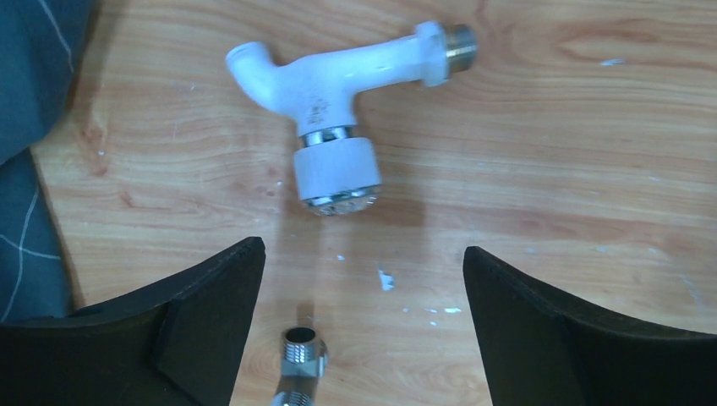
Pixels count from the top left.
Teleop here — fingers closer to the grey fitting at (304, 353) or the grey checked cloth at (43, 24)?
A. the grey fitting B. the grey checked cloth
A

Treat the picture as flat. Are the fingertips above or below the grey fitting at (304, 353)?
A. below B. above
B

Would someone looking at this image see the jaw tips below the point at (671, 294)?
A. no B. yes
A

